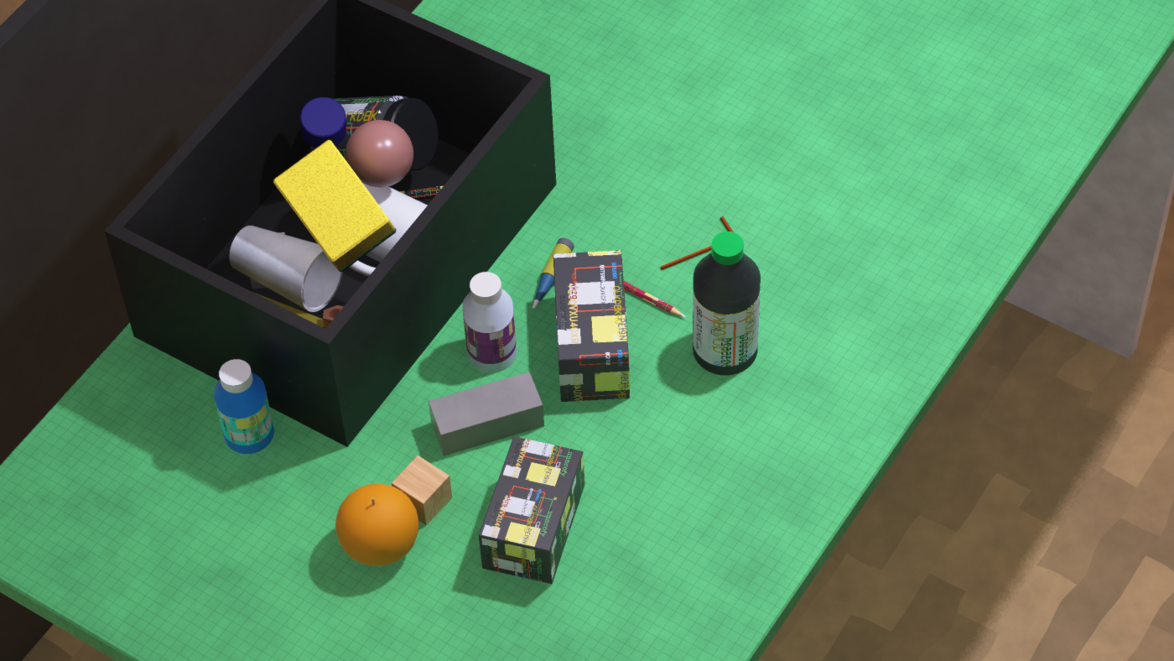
The hex key @ x=696, y=252 to the bottle @ x=725, y=307, how far? (in m) Round it. 0.2 metres
I'd like the distance from the camera to the ball @ x=380, y=153. (in m) Round it. 2.6 metres
Compute the depth of the point at x=361, y=387 in camera coordinates. (in m) Round it. 2.5 metres
Give the depth of the bottle @ x=725, y=307 relative to the camera. (in m) Round it. 2.5 metres
